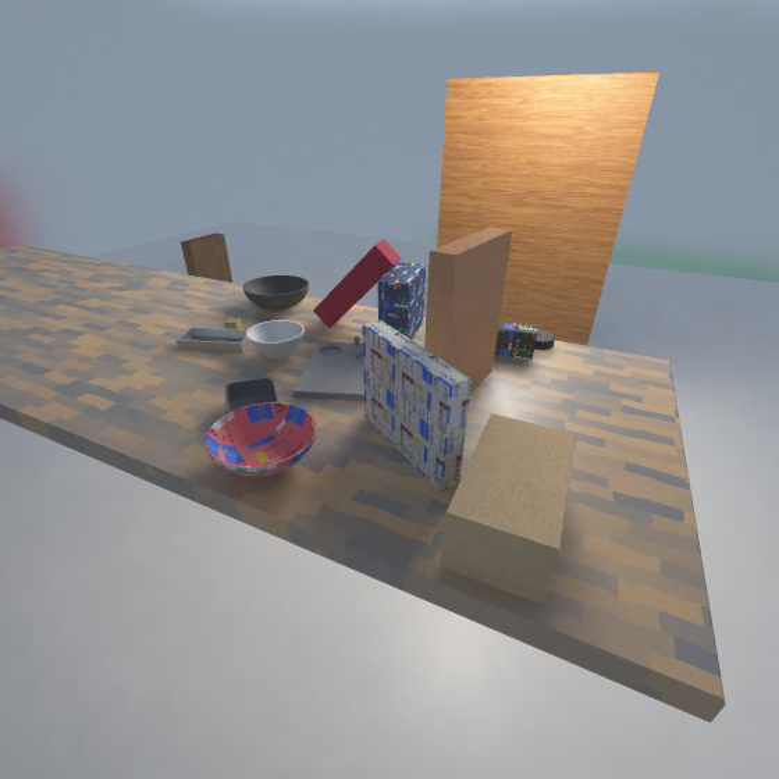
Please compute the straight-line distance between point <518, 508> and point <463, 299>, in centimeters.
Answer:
25.3
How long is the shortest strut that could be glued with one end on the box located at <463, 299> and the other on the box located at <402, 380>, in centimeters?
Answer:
4.0
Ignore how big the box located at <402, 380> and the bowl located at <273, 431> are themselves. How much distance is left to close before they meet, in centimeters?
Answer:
7.8
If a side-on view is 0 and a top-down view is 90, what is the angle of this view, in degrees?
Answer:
31
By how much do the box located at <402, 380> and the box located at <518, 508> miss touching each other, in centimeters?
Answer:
1.4
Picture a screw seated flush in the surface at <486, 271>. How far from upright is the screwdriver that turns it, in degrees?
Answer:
90
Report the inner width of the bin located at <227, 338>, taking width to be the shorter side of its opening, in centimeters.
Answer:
4.9
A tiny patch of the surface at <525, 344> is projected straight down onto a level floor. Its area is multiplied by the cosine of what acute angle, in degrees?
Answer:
90
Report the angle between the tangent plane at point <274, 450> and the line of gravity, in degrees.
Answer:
90
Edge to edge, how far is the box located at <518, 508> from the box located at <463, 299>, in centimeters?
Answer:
8.6
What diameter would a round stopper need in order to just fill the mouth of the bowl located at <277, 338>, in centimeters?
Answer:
8.5
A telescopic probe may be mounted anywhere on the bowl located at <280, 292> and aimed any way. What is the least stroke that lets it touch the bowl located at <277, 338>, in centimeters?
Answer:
12.0
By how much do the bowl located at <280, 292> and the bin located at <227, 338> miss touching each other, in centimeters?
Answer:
10.6
